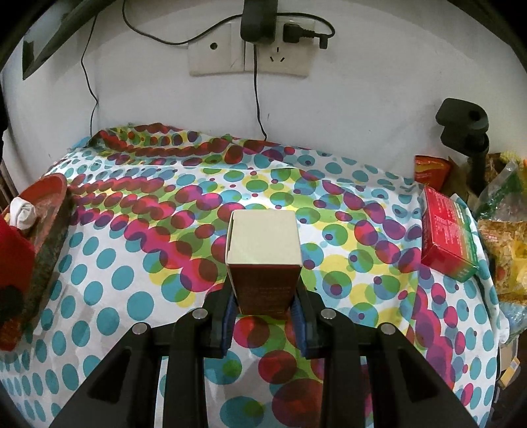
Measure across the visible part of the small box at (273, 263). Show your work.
Real size ~ 2.8 cm
Edge pixels: (225, 259), (301, 266)
Size in the image = sqrt((301 - 225)**2 + (266 - 259)**2) = 76 px
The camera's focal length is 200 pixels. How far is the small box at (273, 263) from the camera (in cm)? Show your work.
Depth = focal length * real size / size in the image = 200 * 2.8 / 76 = 7.4 cm
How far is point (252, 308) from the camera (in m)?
0.104
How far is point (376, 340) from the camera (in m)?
0.062
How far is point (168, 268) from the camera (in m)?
0.148
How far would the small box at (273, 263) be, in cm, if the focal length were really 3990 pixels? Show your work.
Depth = focal length * real size / size in the image = 3990 * 2.8 / 76 = 147.0 cm
